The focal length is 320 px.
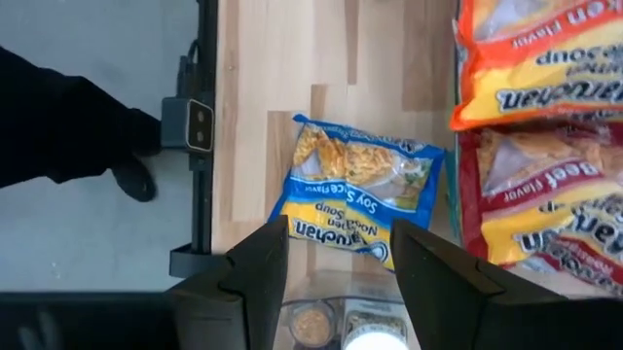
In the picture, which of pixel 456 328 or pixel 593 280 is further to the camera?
pixel 593 280

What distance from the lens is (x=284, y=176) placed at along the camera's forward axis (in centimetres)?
31.2

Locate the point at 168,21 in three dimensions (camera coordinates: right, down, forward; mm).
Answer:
(-559, -605, 1224)

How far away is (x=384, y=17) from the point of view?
302mm

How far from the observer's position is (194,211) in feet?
1.058

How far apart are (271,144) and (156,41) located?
3.901 ft

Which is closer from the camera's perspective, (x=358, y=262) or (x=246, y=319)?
(x=246, y=319)

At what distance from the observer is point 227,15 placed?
0.320 metres

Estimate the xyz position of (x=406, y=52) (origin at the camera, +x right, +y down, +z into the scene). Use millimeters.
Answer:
(90, -118, 300)

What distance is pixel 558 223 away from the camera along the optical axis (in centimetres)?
18.8

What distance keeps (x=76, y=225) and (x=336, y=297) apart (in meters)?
1.365

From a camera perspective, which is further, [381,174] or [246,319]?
[381,174]

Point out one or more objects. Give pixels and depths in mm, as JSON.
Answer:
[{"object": "orange packets", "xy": [545, 83], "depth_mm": 176}, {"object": "blue packet", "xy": [359, 191], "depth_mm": 256}]

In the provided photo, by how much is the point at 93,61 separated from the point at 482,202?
60.05 inches

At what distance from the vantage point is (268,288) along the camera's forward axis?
75 mm

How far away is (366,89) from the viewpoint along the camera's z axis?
30.4cm

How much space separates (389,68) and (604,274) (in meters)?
0.223

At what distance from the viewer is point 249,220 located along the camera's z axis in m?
0.316
